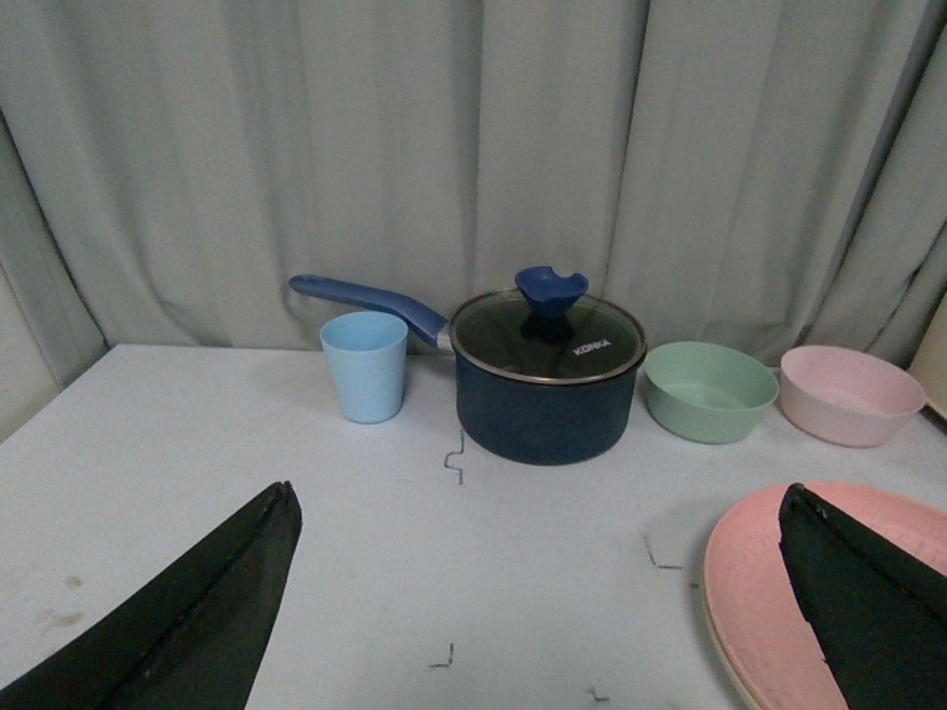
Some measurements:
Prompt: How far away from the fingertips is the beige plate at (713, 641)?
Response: Something like 30.3cm.

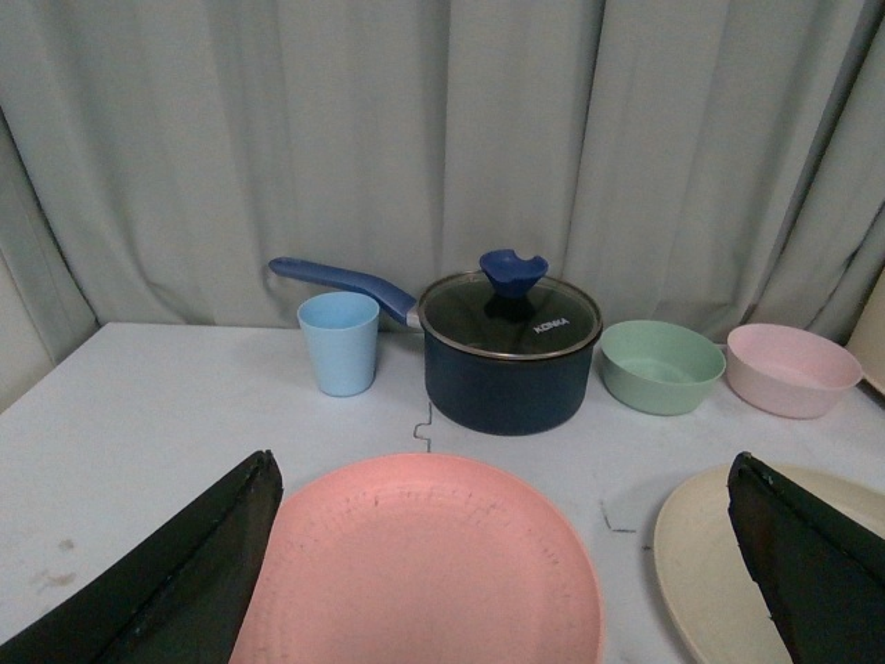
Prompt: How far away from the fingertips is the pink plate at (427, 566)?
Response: Something like 31.0cm.

